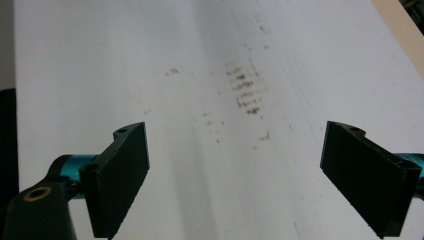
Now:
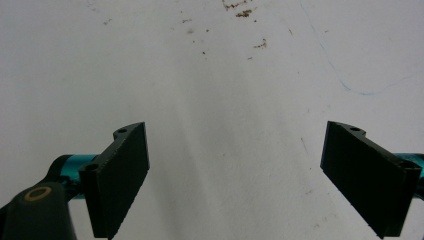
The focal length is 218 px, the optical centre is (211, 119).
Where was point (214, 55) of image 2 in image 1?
[226, 143]
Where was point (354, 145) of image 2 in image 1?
on the gripper
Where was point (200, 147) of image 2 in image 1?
[207, 222]
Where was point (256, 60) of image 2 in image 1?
[260, 149]
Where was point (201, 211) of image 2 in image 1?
out of view
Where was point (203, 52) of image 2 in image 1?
[217, 140]
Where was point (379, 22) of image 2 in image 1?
[369, 121]
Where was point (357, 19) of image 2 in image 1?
[349, 118]
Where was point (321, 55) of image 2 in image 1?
[317, 148]
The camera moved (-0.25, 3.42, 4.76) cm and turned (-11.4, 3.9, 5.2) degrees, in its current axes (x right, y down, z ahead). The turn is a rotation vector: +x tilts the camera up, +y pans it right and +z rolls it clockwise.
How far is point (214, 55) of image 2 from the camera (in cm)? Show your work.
In image 1: (226, 143)
Lens distortion: small
With the camera's turn undone = (226, 143) rotated by (11.4, -3.9, -5.2) degrees = (211, 99)
Disparity in y = 99 − 55 = 44 px
Pixels from centre = 99 − 119 = -20 px
Depth = (focal length × move down − pixels from centre × move ahead) ÷ disparity = (218 × 3.42 − (-20) × 4.76) ÷ 44 = (745.56 − (-95.2)) ÷ 44 = 840.76 ÷ 44 = 19.1 cm
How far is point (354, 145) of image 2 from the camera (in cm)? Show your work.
In image 1: it moves with the camera, so can't triangulate
Estimated depth ≈ 8.2 cm
